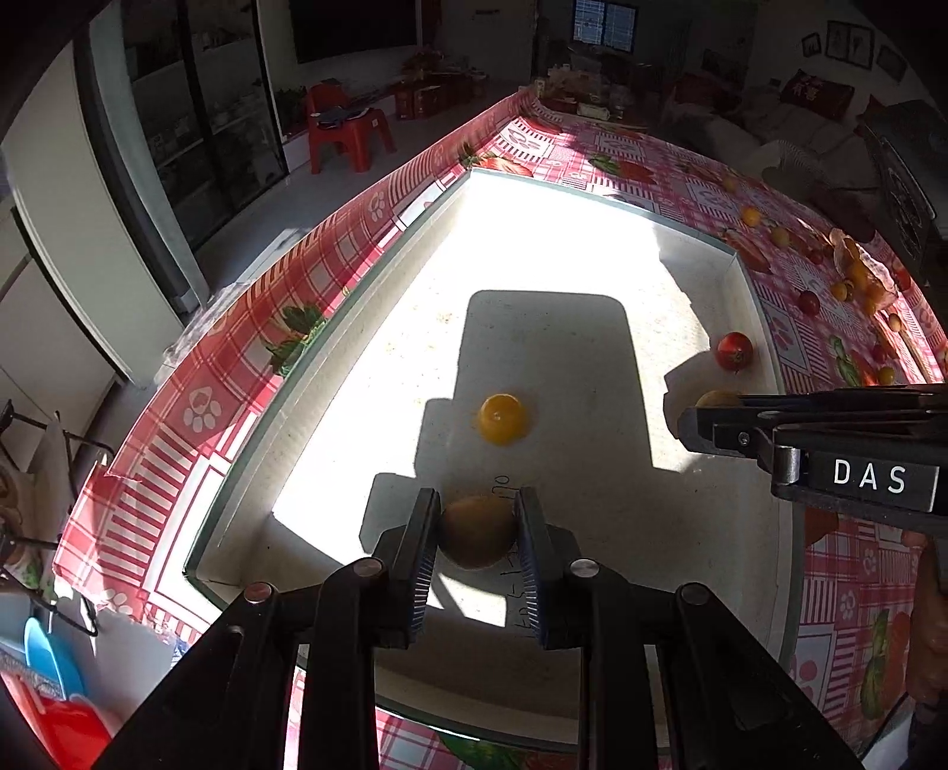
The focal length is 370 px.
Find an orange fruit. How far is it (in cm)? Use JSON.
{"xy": [502, 415], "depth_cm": 13.7}
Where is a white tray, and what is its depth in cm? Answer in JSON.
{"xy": [584, 305], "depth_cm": 19.4}
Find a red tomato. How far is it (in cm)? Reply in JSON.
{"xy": [735, 351], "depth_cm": 16.4}
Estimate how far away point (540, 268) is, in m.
0.21
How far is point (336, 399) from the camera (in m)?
0.15
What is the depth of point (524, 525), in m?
0.10
